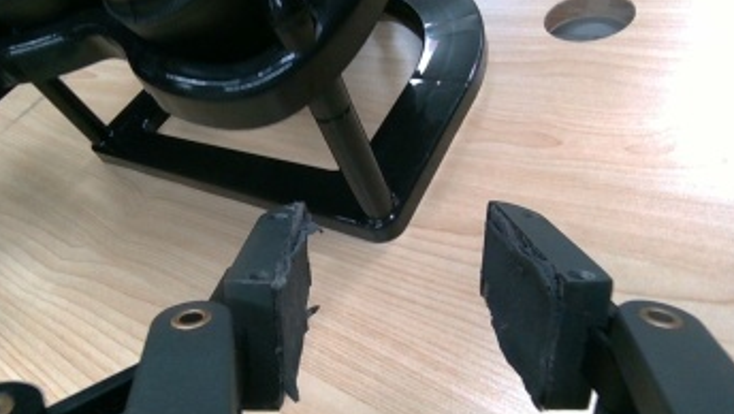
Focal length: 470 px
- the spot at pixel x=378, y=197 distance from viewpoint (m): 0.212
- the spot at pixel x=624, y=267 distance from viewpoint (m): 0.185
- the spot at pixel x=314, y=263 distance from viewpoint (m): 0.233
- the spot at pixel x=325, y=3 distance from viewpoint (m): 0.150
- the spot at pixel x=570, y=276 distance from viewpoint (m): 0.073
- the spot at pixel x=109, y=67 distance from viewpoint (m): 0.460
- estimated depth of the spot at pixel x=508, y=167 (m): 0.233
